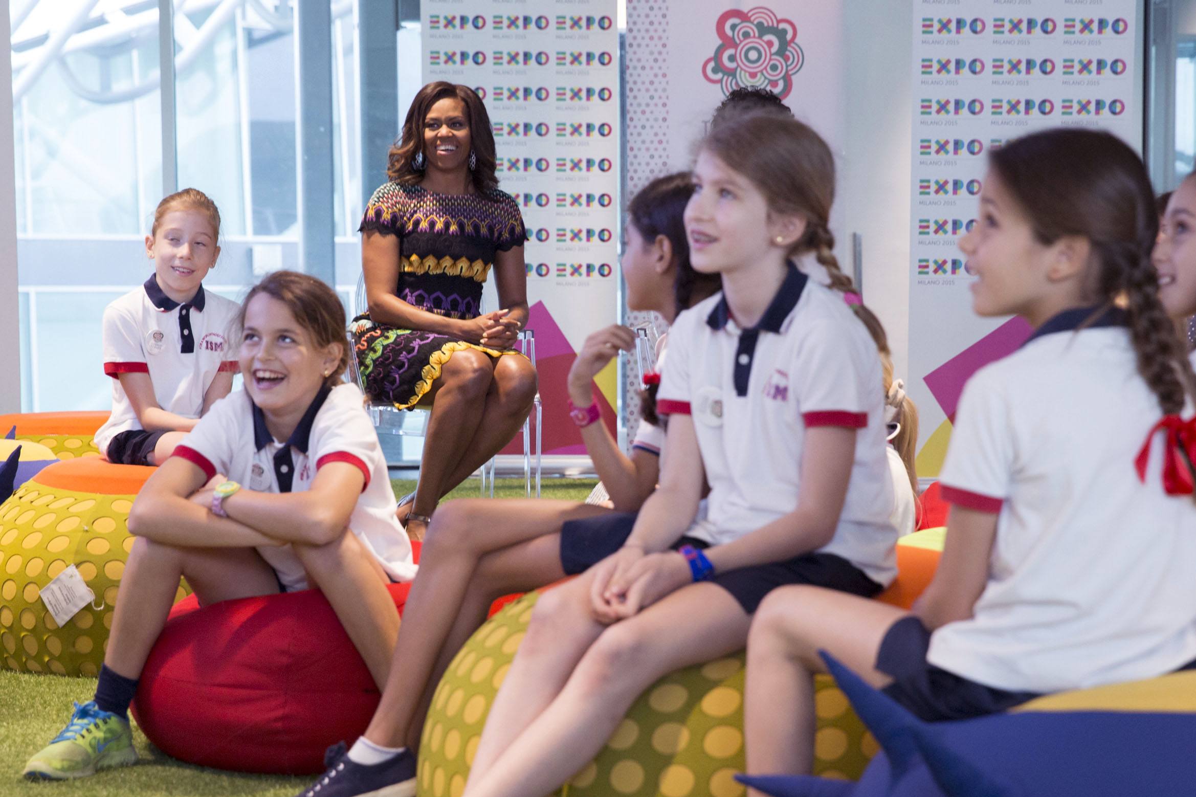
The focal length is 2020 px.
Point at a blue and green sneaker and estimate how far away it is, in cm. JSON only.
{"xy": [85, 746], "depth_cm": 359.9}
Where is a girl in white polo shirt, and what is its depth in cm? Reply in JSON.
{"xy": [257, 513], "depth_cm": 351.3}
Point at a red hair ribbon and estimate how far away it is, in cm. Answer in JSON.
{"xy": [1192, 447], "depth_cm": 264.7}
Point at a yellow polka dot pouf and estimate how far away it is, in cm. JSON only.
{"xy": [629, 787], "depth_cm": 297.1}
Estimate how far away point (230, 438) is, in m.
3.745
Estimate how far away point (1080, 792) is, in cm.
250.3
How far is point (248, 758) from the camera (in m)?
3.623
